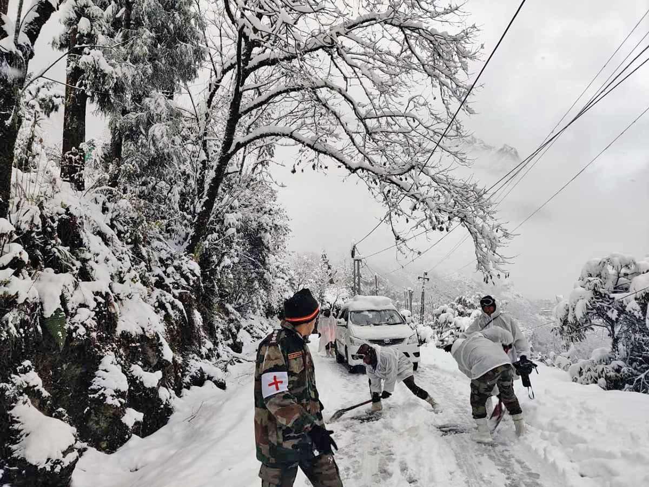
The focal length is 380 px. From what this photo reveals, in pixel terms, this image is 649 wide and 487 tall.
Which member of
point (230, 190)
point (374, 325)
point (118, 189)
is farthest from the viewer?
point (230, 190)

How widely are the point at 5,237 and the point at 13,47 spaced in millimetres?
2061

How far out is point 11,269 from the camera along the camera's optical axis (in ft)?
12.9

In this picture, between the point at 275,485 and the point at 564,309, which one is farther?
the point at 564,309

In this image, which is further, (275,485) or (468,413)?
(468,413)

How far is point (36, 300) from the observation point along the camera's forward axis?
160 inches

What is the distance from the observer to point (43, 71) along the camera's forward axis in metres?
4.60

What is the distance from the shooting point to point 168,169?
36.1 feet

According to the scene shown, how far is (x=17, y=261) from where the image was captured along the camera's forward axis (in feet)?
13.5

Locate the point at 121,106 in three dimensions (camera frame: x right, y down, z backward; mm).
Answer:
(-4800, -3249, -8938)

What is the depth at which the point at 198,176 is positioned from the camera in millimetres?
10531

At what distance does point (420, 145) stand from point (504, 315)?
11.6ft

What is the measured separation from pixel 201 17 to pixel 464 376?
10.8m

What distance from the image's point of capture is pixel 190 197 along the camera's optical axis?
1103cm

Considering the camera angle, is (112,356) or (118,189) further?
(118,189)

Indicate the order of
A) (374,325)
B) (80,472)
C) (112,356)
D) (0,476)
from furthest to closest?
(374,325) → (112,356) → (80,472) → (0,476)

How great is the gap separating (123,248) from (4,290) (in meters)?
2.74

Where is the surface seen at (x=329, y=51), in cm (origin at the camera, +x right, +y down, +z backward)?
(8, -336, -661)

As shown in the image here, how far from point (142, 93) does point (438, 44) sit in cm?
823

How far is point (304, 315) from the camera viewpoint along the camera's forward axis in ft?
9.23

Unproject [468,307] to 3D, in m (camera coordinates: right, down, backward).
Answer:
(13.15, 5.82, -34.53)

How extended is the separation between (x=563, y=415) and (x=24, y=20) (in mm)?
8331

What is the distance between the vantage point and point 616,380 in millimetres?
8578
